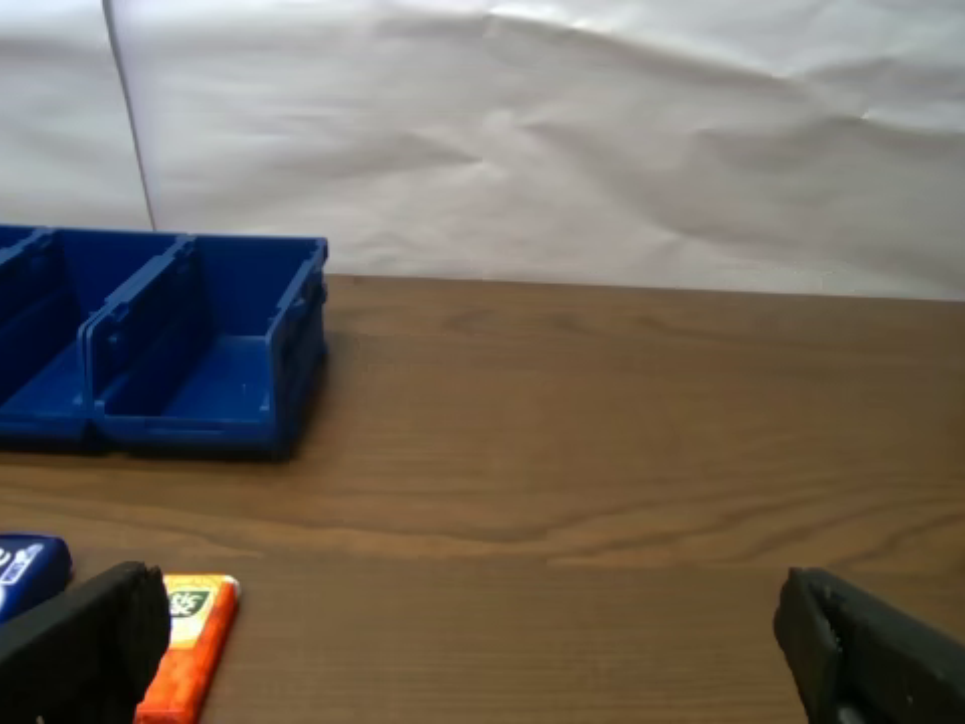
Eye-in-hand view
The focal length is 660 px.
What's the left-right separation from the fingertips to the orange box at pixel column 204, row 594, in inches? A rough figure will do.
left 5 in

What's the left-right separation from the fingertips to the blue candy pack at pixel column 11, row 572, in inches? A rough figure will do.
left 8 in

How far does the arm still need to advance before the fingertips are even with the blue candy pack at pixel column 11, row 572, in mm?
90 mm

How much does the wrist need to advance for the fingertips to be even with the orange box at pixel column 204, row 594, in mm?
95 mm

